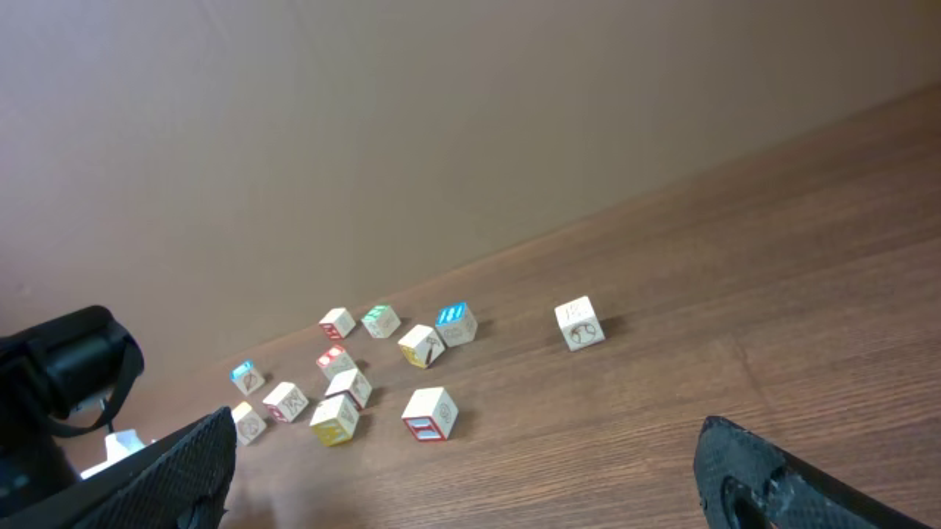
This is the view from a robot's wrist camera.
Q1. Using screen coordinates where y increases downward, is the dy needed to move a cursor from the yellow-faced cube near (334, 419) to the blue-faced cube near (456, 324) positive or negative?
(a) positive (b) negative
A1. b

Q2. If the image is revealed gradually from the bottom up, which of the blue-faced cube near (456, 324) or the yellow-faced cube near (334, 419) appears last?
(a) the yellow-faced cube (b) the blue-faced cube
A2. b

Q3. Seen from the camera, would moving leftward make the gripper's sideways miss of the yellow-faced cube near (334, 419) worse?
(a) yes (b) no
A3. b

